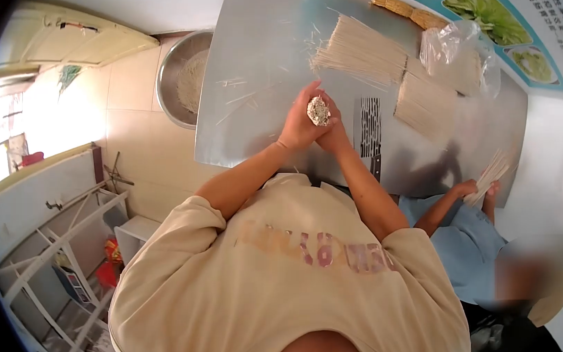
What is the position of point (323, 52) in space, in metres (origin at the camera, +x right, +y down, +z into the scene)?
(0.122, -0.377, 0.565)

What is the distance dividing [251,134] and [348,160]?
33.5cm

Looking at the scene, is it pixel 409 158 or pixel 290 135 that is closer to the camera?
pixel 290 135

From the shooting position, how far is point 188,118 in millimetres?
1392

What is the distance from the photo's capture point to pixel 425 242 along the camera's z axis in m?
0.331

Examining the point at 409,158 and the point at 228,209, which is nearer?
the point at 228,209

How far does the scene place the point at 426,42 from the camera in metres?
0.483

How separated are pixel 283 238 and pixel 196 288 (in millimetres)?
152

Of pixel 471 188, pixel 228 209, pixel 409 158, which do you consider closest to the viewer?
pixel 228 209

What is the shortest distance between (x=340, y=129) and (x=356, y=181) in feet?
0.426

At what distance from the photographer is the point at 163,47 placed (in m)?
1.231

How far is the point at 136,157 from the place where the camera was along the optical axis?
1.457 m

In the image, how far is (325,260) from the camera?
272 millimetres

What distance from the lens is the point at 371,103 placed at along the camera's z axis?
61.4cm

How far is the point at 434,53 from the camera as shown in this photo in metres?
0.448

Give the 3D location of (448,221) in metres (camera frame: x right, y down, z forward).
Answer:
(0.549, 0.158, 0.536)

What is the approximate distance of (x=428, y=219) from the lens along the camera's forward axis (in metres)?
0.541

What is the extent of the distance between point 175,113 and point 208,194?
1.260m

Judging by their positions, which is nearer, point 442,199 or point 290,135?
point 290,135

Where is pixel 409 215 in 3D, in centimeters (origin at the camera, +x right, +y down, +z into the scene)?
(49.5, 16.0, 71.7)

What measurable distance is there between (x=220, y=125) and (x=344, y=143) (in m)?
0.400

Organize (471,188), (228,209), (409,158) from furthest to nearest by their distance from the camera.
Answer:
(409,158)
(471,188)
(228,209)

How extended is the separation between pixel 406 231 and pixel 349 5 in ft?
2.251
